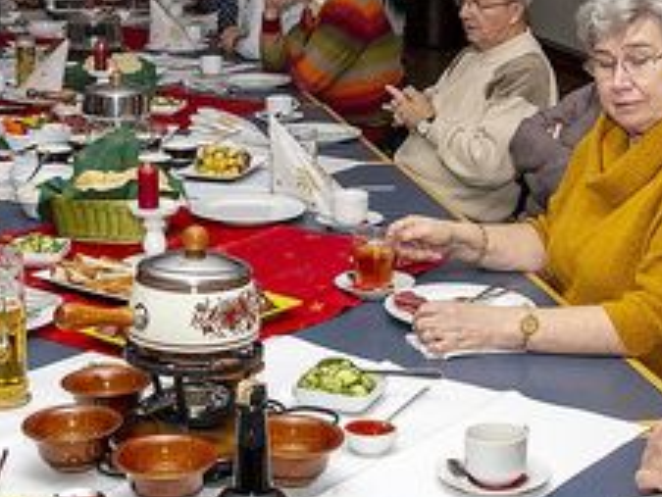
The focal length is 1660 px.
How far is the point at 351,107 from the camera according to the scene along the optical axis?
5.47m

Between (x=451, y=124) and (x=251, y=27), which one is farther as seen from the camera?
(x=251, y=27)

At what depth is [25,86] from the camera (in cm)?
514

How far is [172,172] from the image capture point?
157 inches

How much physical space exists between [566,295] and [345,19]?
2.53 m

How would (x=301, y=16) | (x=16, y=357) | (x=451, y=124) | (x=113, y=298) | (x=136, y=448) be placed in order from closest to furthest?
(x=136, y=448)
(x=16, y=357)
(x=113, y=298)
(x=451, y=124)
(x=301, y=16)

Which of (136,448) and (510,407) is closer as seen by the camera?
(136,448)

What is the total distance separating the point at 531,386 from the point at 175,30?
4.54m

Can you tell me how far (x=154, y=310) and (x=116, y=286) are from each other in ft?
2.85

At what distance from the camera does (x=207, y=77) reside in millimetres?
5898

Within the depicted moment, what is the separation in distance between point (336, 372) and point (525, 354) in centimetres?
40

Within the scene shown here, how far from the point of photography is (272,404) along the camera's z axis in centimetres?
225

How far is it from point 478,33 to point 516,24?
0.10 meters

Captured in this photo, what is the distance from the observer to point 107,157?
11.2ft

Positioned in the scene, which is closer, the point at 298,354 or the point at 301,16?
the point at 298,354

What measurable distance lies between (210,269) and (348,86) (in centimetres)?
347

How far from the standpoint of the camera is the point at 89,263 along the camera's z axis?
3009 mm

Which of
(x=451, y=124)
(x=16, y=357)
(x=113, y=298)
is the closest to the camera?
(x=16, y=357)

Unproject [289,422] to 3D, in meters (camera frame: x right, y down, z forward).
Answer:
(-0.05, 0.22, 2.10)

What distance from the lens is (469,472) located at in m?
2.05

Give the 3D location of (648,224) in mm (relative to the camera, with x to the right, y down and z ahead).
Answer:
(545, -41, 2871)

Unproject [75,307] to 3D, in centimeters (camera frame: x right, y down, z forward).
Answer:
(-43, 10, 275)

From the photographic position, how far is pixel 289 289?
9.72ft
